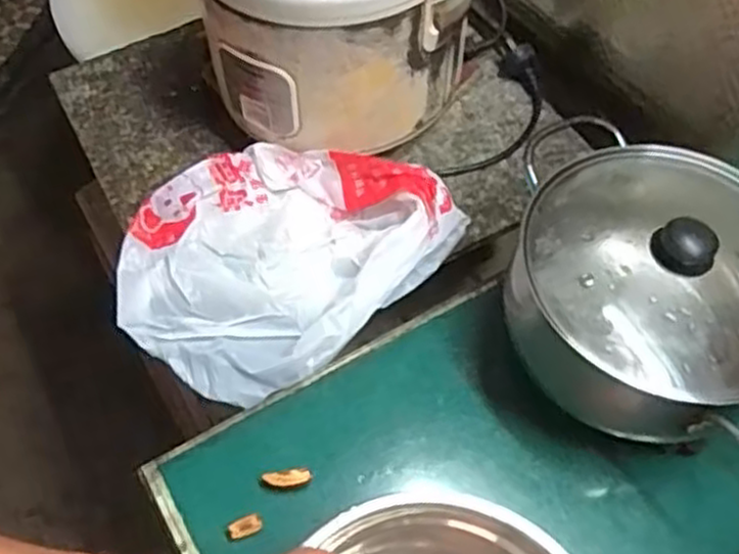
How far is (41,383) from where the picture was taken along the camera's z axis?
1.647m

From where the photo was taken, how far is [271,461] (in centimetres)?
61.0

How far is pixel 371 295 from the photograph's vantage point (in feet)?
2.231

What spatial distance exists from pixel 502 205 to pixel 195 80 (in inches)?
15.23

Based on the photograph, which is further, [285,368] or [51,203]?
[51,203]

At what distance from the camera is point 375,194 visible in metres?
0.740

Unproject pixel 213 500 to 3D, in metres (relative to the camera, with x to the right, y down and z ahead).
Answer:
(-0.122, 0.175, 0.596)

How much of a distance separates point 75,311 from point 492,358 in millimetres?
1241

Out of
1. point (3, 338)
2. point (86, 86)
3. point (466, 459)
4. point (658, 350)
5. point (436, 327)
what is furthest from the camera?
point (3, 338)

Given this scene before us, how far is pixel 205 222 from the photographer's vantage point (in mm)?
751

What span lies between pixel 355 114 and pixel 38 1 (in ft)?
5.508

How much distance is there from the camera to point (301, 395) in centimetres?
64.8

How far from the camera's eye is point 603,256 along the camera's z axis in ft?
1.887

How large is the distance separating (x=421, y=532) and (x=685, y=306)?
0.794 feet

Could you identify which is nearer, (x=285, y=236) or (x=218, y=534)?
(x=218, y=534)

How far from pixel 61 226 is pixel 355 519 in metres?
1.457

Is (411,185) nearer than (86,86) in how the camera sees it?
Yes

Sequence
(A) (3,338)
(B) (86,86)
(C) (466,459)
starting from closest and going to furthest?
(C) (466,459) < (B) (86,86) < (A) (3,338)

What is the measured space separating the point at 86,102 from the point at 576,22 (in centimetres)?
56.8

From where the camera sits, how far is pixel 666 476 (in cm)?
63.6

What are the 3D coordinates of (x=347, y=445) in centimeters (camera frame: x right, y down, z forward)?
(-1.8, 13.6, 62.3)

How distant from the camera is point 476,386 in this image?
66.3 cm

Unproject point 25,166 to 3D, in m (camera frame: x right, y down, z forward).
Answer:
(-0.851, -0.274, 1.860)
